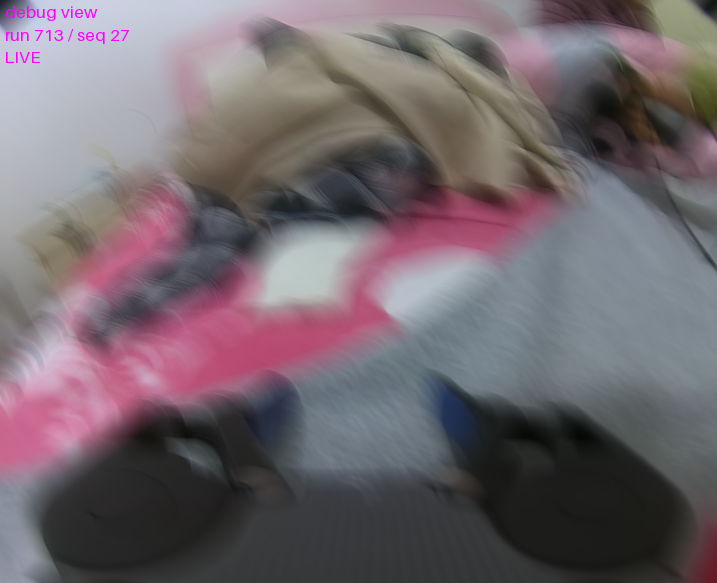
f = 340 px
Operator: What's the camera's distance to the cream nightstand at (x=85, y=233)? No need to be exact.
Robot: about 34 inches
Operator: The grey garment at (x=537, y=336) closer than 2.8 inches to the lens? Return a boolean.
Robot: false
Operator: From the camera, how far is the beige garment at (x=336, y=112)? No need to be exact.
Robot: about 12 inches
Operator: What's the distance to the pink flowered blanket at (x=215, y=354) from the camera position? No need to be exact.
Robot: about 8 inches
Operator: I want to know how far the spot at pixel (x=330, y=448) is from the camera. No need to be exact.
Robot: about 5 inches
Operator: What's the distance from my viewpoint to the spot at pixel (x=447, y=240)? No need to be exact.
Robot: about 12 inches
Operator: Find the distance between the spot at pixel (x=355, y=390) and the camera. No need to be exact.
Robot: about 6 inches
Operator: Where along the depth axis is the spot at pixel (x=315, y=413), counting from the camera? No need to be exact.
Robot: about 6 inches
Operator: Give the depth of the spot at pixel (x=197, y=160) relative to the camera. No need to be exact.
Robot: about 12 inches
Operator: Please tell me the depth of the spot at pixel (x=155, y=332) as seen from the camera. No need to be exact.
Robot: about 10 inches
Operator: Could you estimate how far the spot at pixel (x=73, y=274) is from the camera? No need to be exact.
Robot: about 36 inches
